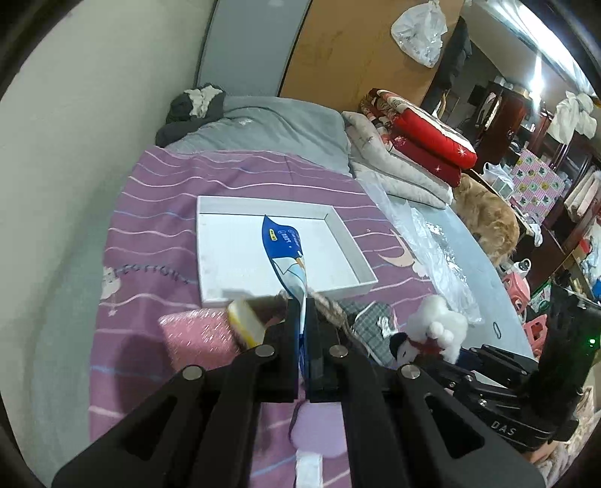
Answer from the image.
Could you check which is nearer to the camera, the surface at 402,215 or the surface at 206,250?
The surface at 206,250.

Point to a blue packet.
285,252

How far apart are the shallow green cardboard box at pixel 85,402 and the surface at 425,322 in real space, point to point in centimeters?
Not visible.

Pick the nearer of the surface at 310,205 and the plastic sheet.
The surface at 310,205.

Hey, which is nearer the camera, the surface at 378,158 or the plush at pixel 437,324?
The plush at pixel 437,324.

